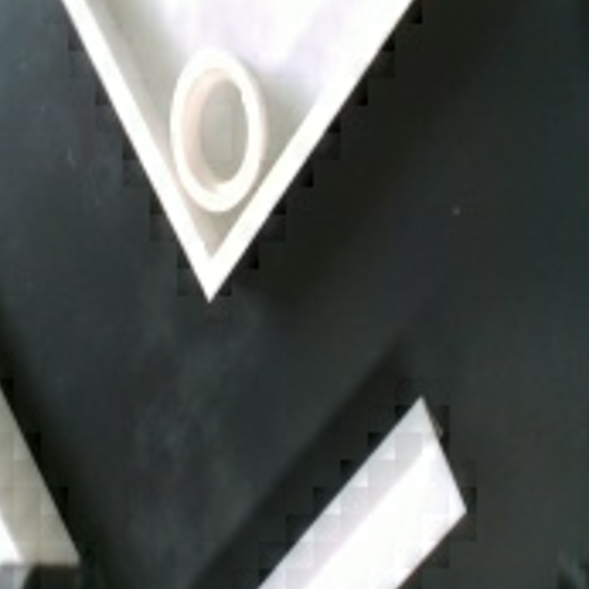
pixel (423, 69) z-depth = 218 millimetres
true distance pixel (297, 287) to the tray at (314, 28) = 60 millimetres
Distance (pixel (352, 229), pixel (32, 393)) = 147 millimetres
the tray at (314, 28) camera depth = 217 millimetres
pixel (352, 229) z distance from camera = 226 millimetres
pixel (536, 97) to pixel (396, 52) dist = 57 millimetres
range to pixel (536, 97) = 218 millimetres
